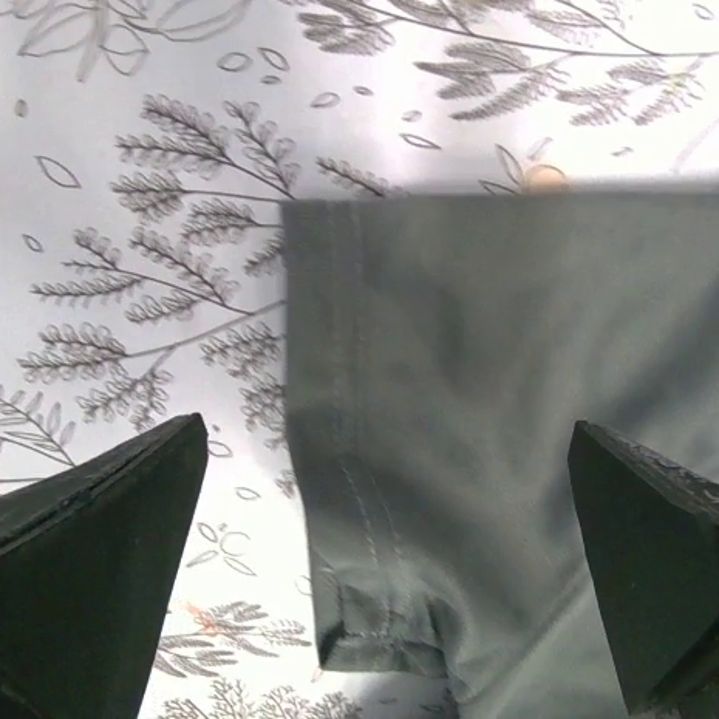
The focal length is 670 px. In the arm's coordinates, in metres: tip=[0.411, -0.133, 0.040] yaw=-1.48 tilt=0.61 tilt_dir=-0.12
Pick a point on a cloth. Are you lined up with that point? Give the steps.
Cloth: pixel (98, 88)
Where the gripper would land, going straight down: (371, 401)
Error right in the image ≈ -0.059 m
Error up in the image ≈ 0.076 m
Image right, in the arm's axes = (cos(yaw), sin(yaw)) = (cos(-1.48), sin(-1.48)) = (0.091, -0.996)
Image up, in the arm's axes = (-sin(yaw), cos(yaw)) = (0.996, 0.091)
Move = error right × image right + error up × image up = -0.059 × (0.091, -0.996) + 0.076 × (0.996, 0.091) = (0.070, 0.066) m
Goal = tip + move = (0.411, -0.133) + (0.070, 0.066) = (0.481, -0.067) m
Distance to move = √(0.070² + 0.066²) = 0.096 m
Lined up (within 0.02 m)? 0.096 ≥ 0.02, so no
